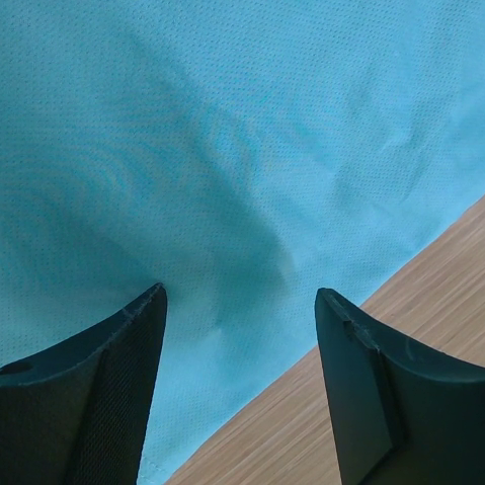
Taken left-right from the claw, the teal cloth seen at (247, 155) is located 2 mm to the right.
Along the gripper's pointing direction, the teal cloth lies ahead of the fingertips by 34 mm.
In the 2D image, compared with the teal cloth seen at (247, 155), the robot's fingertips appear lower.
